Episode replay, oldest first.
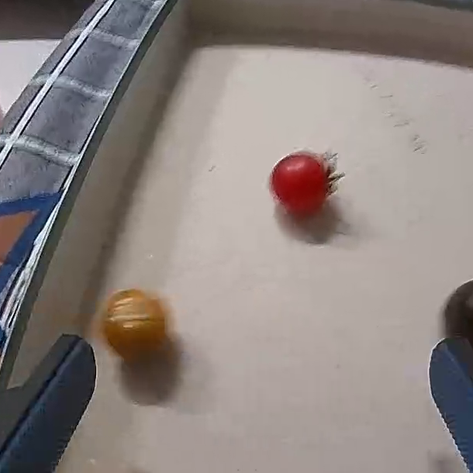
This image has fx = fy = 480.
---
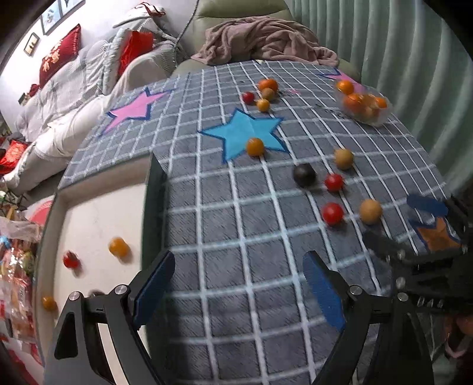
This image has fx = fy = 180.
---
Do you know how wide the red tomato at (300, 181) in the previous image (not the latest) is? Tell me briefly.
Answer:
Probably around 23 mm.
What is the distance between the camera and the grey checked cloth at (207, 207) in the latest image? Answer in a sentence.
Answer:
It's about 186 mm away.
